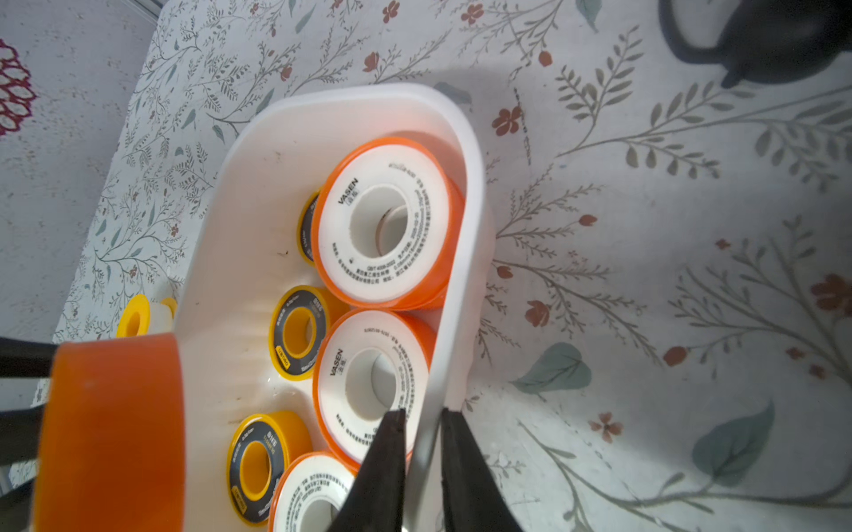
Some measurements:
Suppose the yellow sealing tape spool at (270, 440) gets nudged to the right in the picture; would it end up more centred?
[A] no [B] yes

[B] yes

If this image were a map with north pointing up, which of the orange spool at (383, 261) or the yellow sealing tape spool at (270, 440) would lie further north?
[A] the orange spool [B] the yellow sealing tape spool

[A] the orange spool

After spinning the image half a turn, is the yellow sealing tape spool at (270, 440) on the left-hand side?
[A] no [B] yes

[A] no

